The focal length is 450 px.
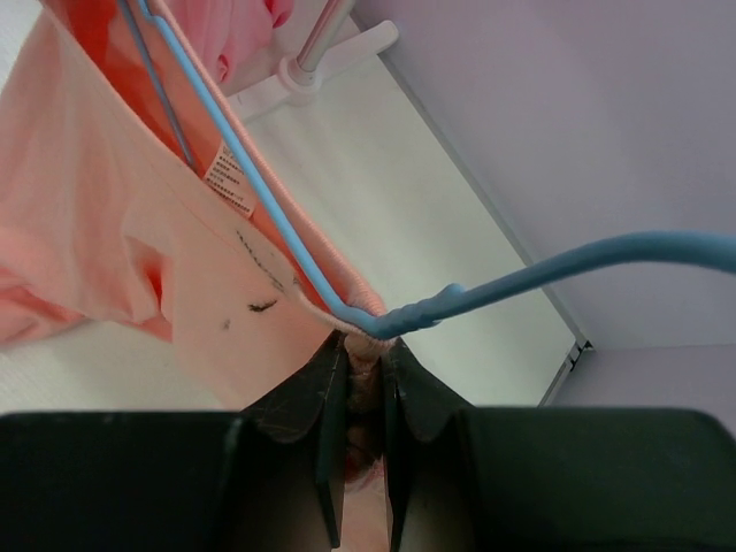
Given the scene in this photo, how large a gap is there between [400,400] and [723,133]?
57.2cm

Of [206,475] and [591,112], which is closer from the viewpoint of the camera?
[206,475]

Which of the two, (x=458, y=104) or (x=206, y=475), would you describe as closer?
(x=206, y=475)

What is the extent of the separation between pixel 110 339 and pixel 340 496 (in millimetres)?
389

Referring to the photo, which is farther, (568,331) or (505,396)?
(568,331)

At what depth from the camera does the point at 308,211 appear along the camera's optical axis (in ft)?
1.79

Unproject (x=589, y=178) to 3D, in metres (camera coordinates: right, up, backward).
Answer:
(0.302, 0.128, -0.603)

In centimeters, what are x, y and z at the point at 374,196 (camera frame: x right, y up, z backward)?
(1.4, 10.3, -59.9)

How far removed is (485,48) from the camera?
582mm

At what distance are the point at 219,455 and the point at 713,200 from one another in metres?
0.65

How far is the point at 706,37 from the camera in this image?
1.442 feet

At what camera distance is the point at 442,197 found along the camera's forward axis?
0.66m

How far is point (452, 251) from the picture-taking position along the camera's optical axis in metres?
0.65

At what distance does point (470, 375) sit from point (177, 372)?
14.89 inches

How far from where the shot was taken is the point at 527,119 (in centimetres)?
60.5

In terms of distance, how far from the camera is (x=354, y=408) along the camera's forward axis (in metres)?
0.11

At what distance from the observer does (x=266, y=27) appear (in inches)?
19.78
